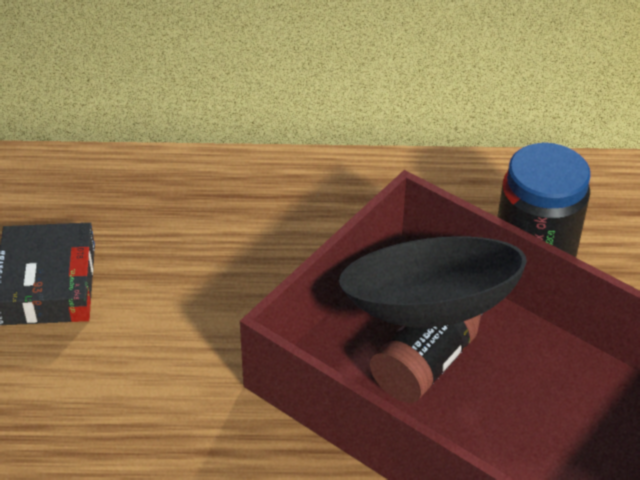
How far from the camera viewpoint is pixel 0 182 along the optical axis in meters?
1.095

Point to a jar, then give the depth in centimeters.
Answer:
(547, 194), 93.9 centimeters

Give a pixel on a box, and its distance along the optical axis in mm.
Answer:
(46, 273), 982 mm

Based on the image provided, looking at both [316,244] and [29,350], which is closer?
[29,350]

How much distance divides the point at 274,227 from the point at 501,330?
0.211 metres

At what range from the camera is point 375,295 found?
3.068ft

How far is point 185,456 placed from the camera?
35.37 inches

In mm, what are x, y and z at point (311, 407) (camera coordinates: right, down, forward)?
(-6, 118, 895)

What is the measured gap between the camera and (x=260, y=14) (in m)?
2.395

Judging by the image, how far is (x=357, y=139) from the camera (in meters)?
2.147

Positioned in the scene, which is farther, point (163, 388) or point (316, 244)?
point (316, 244)

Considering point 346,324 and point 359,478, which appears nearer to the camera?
point 359,478

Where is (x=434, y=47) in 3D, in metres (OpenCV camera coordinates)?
(0.210, -0.353, 2.328)

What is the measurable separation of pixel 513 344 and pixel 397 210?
0.460 feet

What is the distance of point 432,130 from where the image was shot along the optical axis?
2165mm

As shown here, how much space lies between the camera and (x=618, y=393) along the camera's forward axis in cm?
93.7

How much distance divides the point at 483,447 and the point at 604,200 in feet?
0.942

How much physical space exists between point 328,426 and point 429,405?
0.082m

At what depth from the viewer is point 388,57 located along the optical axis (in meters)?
2.306
